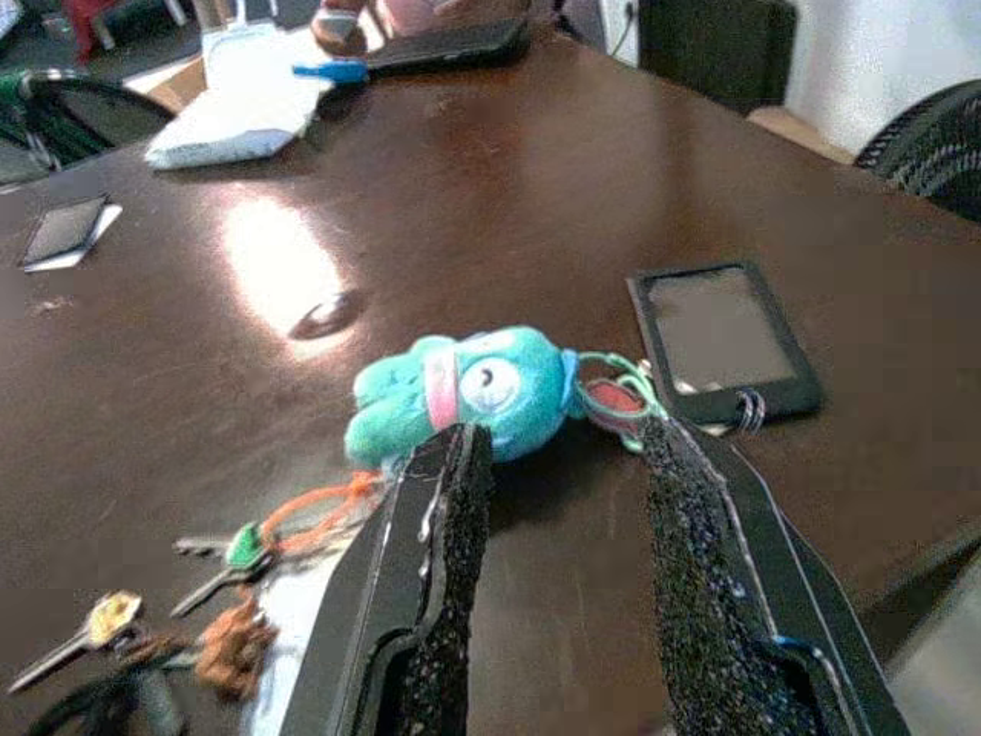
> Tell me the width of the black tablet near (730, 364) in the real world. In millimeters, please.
About 61 mm.
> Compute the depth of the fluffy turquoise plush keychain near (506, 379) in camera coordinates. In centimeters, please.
About 23.4 cm.
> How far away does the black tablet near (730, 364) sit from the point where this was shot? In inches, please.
About 10.2 in.
